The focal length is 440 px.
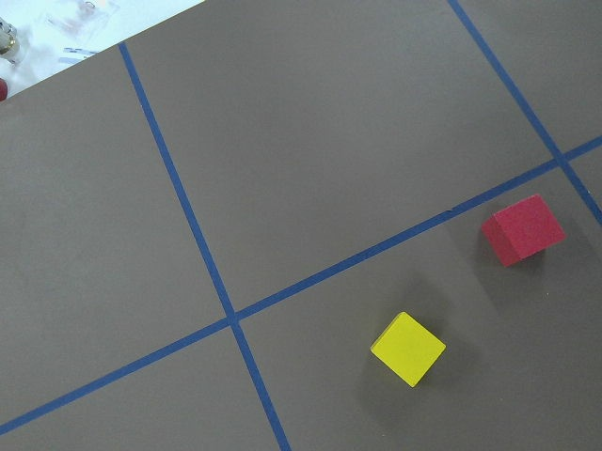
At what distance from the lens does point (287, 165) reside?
51.6cm

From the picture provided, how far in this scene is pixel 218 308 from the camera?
0.487 metres

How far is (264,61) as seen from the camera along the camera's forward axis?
1.806 ft

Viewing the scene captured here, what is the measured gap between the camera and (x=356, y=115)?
0.520 m

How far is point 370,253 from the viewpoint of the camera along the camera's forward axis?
0.481 meters

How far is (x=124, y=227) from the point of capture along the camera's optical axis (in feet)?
1.714

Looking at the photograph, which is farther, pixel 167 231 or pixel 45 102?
pixel 45 102

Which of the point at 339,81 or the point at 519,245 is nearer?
the point at 519,245

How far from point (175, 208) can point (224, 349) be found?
17.6 centimetres

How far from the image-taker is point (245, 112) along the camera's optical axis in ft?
1.764

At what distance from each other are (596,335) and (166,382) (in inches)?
17.65

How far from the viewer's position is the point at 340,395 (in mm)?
452

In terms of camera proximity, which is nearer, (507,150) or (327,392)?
(327,392)

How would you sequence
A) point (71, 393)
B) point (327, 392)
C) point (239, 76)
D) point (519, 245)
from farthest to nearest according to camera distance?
point (239, 76)
point (71, 393)
point (327, 392)
point (519, 245)

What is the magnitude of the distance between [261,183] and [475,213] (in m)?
0.243

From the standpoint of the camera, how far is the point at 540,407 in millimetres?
428

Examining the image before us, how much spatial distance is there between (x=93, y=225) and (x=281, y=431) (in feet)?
1.064

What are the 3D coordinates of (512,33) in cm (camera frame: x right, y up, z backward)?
(25.2, 23.2, -51.9)

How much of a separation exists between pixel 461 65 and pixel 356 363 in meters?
0.365

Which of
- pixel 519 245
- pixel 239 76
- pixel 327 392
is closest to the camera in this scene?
pixel 519 245

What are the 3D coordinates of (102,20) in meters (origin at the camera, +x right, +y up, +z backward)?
(-0.330, 0.346, -0.725)

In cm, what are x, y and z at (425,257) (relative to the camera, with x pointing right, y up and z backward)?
(13.5, -3.3, -47.3)

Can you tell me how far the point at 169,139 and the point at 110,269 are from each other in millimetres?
172
